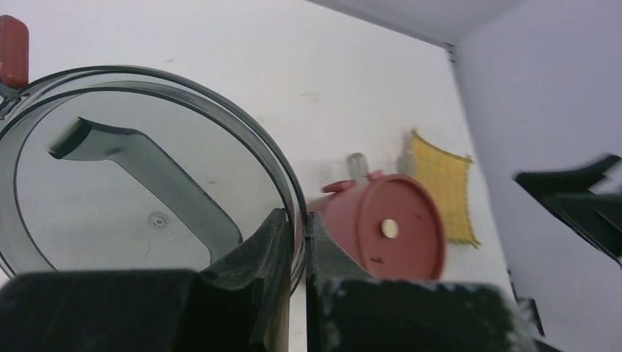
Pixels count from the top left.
Prompt: What's the camera's distance to pixel (272,34)? Measure in metres. Answer in JSON.
Response: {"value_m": 0.544}

Prompt: Next, the distance between pixel (272,34) and pixel (18,249). Measure in metres. Answer in JSON.
Response: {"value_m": 0.505}

Prompt: Does pixel (18,249) sit beyond the 0.24 m mark from the camera? Answer in JSON.
Response: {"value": false}

